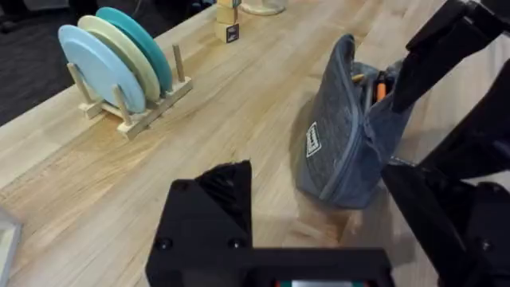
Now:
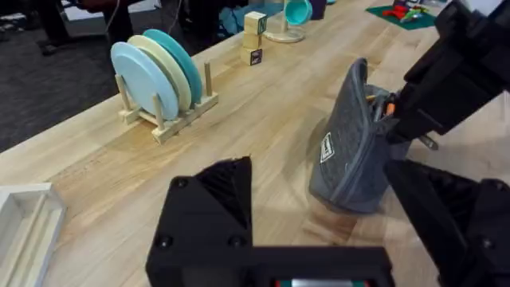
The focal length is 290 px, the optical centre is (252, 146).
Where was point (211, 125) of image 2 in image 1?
[185, 115]
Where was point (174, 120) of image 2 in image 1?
[142, 113]
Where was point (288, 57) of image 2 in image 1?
[267, 31]
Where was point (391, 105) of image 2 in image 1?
[382, 86]
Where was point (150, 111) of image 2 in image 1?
[113, 103]
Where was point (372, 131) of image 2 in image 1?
[362, 122]
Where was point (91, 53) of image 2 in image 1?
[55, 29]
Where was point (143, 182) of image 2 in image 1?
[111, 188]
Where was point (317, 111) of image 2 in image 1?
[301, 93]
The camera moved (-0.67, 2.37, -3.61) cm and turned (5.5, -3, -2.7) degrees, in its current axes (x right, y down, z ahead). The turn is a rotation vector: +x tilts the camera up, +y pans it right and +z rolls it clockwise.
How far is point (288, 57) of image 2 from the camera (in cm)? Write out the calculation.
Match in image 1: (267, 31)
Lens distortion: small
Corrected for the turn = (267, 31) rotated by (-5.5, 3, 2.7) degrees = (286, 63)
Parallax in y = 63 - 57 = 6 px, too small to triangulate
Depth ≈ 60.6 cm
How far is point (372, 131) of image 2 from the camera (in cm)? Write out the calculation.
Match in image 1: (362, 122)
Lens distortion: small
Corrected for the turn = (362, 122) rotated by (-5.5, 3, 2.7) degrees = (380, 155)
Parallax in y = 155 - 131 = 24 px
Pixels from centre = 155 - 146 = 9 px
Depth = (focal length · move down - pixels from centre · move ahead) / parallax = (290 · 2.37 - 9 · (-3.61)) / 24 = (687.3 - (-32.49)) / 24 = 719.79 / 24 = 30.0 cm
